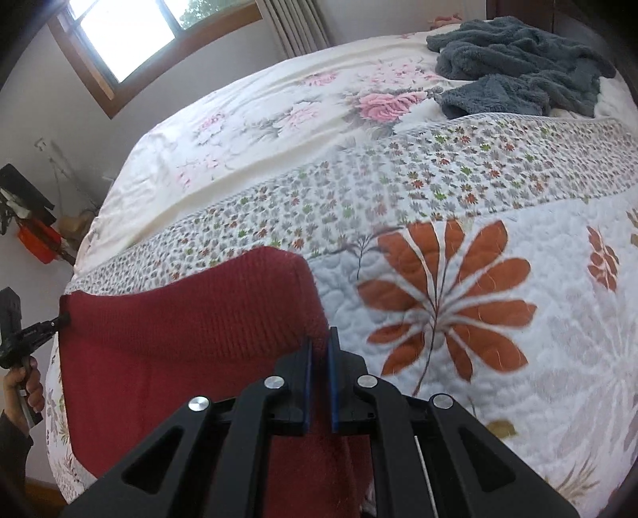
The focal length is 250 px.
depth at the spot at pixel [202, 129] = 25.3 inches
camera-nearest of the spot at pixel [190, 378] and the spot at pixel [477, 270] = the spot at pixel [190, 378]
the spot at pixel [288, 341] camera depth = 5.5 inches
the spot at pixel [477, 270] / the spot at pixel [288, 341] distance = 6.4 inches
